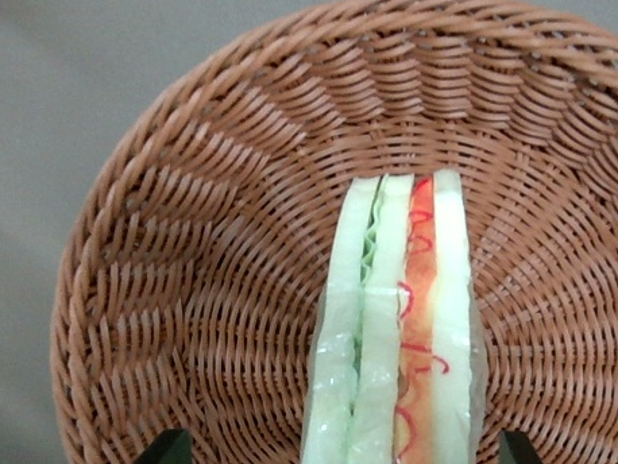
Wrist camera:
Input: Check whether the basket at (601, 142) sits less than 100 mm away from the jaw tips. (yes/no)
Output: No
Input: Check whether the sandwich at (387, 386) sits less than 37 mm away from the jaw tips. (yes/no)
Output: Yes
